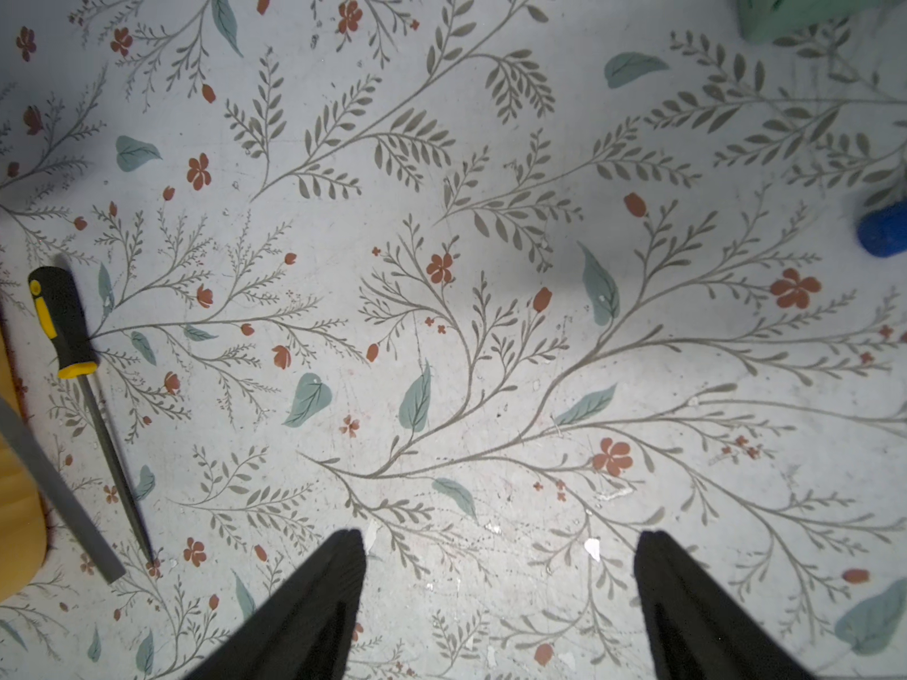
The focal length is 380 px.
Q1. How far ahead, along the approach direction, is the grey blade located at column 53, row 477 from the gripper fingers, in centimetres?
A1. 11.7

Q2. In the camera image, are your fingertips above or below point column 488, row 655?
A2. Above

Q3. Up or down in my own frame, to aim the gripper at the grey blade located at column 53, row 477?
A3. down

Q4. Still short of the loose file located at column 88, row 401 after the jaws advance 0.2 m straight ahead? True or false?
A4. False

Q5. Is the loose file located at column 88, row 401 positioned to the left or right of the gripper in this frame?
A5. left

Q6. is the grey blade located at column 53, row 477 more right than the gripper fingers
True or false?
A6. False

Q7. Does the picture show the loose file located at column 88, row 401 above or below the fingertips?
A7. Above

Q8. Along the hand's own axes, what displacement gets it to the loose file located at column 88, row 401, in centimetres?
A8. left: 25.3, then down: 5.0, then forward: 12.4

